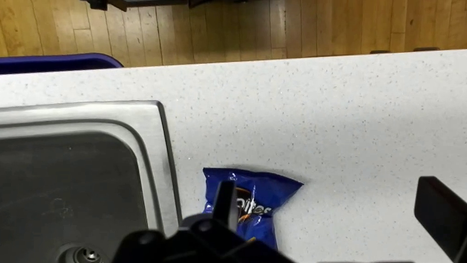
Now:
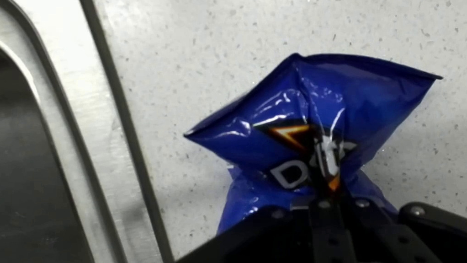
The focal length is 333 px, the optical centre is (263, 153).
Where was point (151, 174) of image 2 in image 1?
[181, 204]
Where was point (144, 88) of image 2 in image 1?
[184, 170]
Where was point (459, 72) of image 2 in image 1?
[321, 179]
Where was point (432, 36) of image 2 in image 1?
[311, 164]
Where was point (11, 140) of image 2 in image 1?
[97, 160]
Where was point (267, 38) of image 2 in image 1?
[240, 156]
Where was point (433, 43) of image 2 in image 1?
[311, 167]
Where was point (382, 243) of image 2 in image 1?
on the gripper
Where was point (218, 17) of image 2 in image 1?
[220, 146]
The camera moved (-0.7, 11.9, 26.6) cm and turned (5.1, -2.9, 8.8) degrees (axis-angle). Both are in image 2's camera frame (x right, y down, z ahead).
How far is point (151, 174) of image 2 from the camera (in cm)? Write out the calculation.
Same point in image 1: (181, 204)
Lens distortion: small
With the camera's turn undone = (181, 204) rotated by (-5.1, 2.9, -8.8) degrees = (208, 245)
Shift in y = 245 − 174 = 71 px
Pixels from centre = 245 − 153 = 92 px
Depth = (focal length × move down − pixels from centre × move ahead) / shift = (333 × 11.9 − 92 × 26.6) / 71 = (3962.7 − 2447.2) / 71 = 1515.5 / 71 = 21.3 cm
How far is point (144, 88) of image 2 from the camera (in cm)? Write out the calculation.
Same point in image 1: (184, 170)
Lens distortion: small
With the camera's turn undone = (184, 170) rotated by (-5.1, 2.9, -8.8) degrees = (207, 210)
Shift in y = 210 − 88 = 122 px
Pixels from centre = 210 − 153 = 57 px
Depth = (focal length × move down − pixels from centre × move ahead) / shift = (333 × 11.9 − 57 × 26.6) / 122 = (3962.7 − 1516.2) / 122 = 2446.5 / 122 = 20.1 cm
